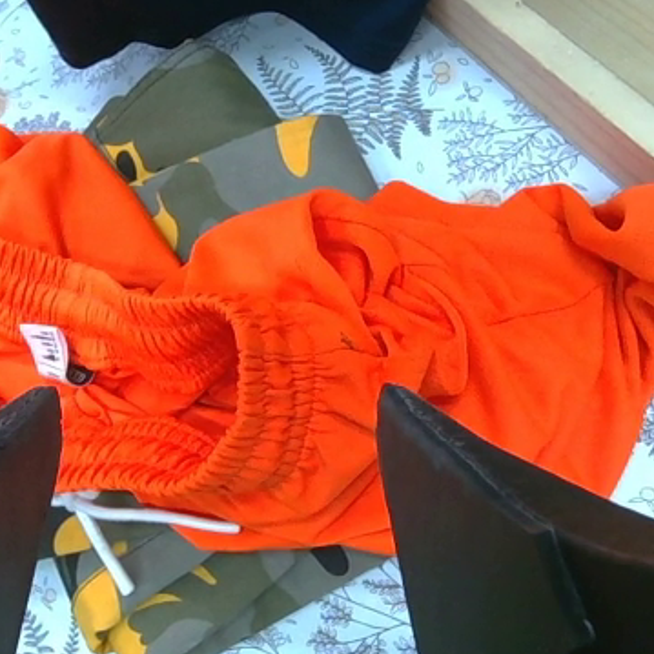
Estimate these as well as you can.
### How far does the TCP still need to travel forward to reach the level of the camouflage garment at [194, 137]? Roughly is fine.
25 centimeters

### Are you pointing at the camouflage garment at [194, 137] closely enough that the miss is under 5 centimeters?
No

